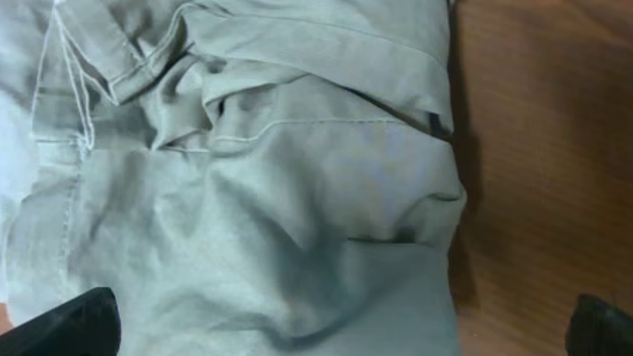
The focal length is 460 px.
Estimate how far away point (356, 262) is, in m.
0.171
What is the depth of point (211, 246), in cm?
17.3
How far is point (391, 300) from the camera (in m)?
0.161
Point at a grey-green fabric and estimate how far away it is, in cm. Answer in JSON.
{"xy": [245, 197], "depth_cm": 17.4}
